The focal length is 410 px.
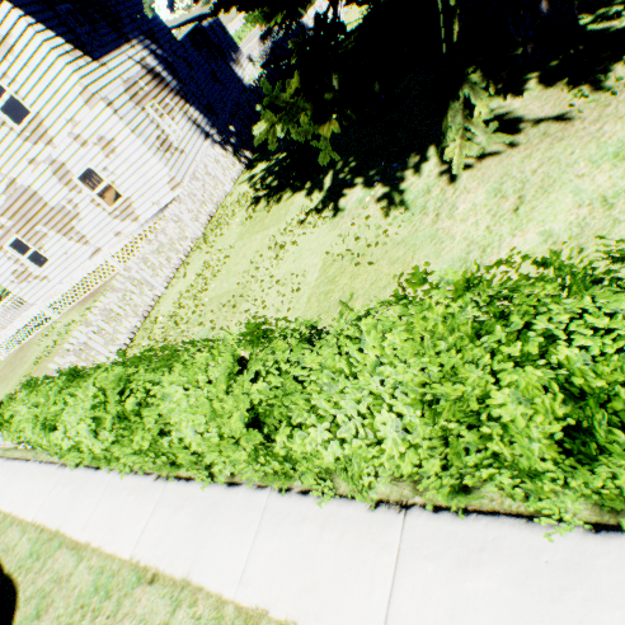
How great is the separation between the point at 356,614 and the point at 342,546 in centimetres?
57

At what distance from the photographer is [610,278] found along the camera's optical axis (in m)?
2.10

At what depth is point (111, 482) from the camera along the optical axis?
23.0 ft

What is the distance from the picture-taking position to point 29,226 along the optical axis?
17.1 meters

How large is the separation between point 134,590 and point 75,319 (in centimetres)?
1524

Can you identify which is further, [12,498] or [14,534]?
[12,498]

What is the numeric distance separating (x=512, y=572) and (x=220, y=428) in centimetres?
258

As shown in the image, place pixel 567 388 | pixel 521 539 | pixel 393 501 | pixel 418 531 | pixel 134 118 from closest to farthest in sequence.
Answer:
pixel 567 388 < pixel 521 539 < pixel 418 531 < pixel 393 501 < pixel 134 118

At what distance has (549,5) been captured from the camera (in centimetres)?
707

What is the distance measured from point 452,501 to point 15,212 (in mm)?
19329

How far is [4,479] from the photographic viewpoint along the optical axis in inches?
407

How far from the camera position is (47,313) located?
20.1 meters

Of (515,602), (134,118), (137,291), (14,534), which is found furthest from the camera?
(134,118)

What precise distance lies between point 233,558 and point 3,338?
74.6 ft

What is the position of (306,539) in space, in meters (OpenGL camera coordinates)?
(-0.05, -2.30, -3.93)

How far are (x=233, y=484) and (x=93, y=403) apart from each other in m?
2.02

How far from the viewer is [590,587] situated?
2433mm

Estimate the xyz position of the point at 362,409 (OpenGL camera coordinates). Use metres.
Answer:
(0.31, -0.60, -2.41)

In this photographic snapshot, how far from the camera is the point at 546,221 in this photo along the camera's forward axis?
490 centimetres

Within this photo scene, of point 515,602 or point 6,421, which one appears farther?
point 6,421

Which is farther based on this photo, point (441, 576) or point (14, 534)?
point (14, 534)

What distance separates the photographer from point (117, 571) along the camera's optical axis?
538 cm

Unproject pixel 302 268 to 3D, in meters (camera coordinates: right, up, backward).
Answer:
(-0.17, 0.82, -7.99)
